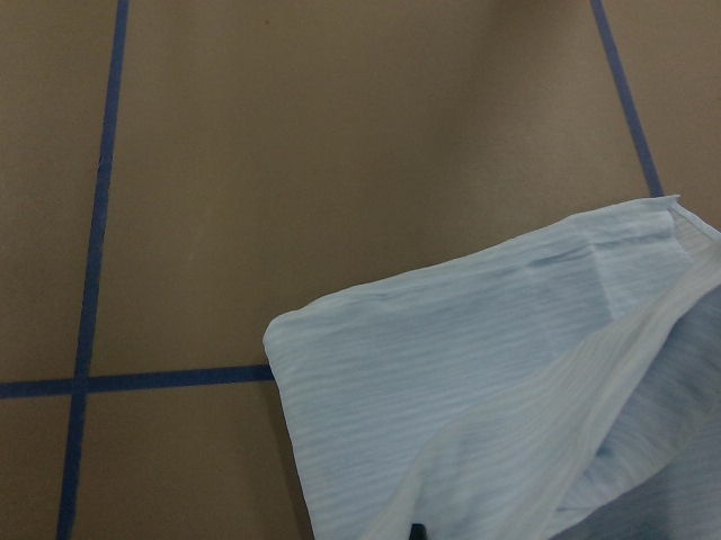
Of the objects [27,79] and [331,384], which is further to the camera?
[27,79]

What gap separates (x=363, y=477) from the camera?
305 millimetres

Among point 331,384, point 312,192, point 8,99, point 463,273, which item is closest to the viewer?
point 331,384

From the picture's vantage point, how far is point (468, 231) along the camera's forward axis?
36.8 centimetres

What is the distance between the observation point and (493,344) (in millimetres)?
334

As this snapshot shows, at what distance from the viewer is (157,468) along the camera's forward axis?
1.032 ft

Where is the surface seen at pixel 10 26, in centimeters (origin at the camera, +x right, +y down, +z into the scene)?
(-29.2, -20.6, 43.2)

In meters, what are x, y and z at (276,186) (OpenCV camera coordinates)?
(-0.062, -0.063, 0.382)

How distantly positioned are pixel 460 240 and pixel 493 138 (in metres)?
0.090

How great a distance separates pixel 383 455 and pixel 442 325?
0.290 ft

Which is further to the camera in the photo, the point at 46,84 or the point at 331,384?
the point at 46,84

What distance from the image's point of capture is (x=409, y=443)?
30.9 centimetres

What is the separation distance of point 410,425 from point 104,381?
0.638 feet

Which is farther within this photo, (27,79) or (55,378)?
(27,79)

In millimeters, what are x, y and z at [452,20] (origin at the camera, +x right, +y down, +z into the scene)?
(76, -210, 436)

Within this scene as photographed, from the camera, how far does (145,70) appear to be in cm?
41.7

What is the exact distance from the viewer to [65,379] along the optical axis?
332mm

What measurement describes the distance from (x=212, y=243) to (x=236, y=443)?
136 millimetres

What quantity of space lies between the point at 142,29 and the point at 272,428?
340 millimetres

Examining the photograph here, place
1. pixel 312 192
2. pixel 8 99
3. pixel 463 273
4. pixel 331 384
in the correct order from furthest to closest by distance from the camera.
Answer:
pixel 8 99 > pixel 312 192 > pixel 463 273 > pixel 331 384

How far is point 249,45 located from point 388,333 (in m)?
0.265

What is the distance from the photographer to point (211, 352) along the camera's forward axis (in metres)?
0.339

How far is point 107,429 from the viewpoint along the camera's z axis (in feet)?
1.056
